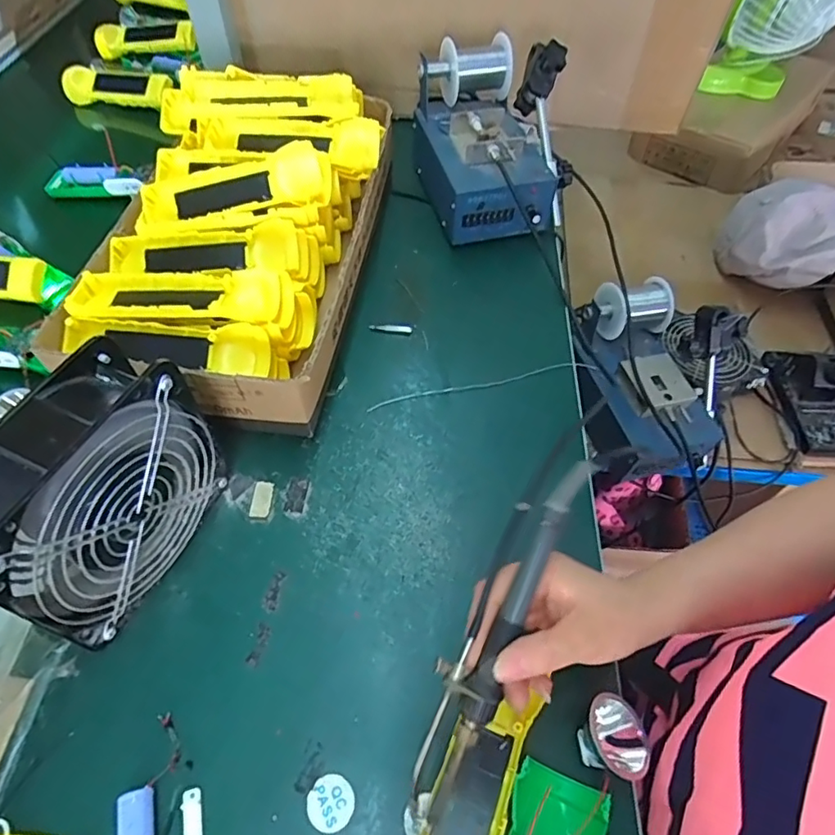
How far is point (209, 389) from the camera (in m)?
0.439
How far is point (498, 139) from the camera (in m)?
0.561
